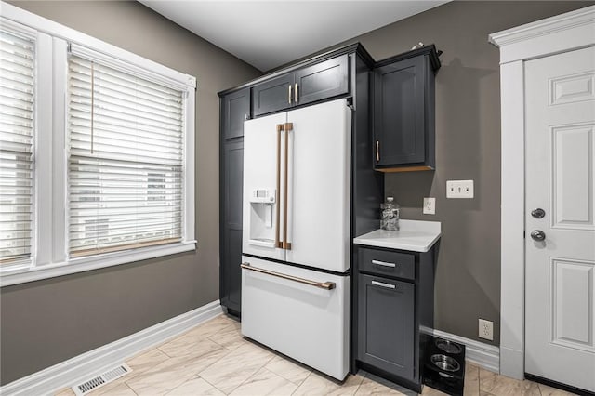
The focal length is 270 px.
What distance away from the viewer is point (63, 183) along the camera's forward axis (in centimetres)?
182

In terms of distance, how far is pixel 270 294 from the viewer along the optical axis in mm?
2178

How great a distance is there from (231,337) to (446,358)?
1706mm

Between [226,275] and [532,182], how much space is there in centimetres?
265

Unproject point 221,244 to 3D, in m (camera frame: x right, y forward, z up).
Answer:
(-0.79, 2.87, -0.48)

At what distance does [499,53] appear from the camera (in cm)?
194

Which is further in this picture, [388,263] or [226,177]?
[226,177]

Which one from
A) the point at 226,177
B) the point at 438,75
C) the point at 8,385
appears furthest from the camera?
the point at 226,177

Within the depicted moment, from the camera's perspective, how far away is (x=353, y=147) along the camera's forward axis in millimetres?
1900

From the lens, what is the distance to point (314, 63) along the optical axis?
2100mm

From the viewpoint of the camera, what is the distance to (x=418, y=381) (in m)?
1.67

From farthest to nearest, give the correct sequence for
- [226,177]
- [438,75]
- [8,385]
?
[226,177] > [438,75] > [8,385]

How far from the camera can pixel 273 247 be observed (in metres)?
2.12

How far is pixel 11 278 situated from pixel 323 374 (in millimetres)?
2024

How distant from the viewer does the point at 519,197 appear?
1.86 meters

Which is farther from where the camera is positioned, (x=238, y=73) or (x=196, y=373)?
(x=238, y=73)

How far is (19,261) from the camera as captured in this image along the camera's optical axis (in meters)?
1.66

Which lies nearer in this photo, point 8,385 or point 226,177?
point 8,385

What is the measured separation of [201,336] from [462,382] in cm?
202

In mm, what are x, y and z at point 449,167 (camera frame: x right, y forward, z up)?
(1184, 2141, 235)

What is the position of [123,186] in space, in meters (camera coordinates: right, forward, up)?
(-1.36, 2.15, 0.09)

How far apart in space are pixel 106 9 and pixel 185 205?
160cm

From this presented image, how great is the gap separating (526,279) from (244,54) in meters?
3.21
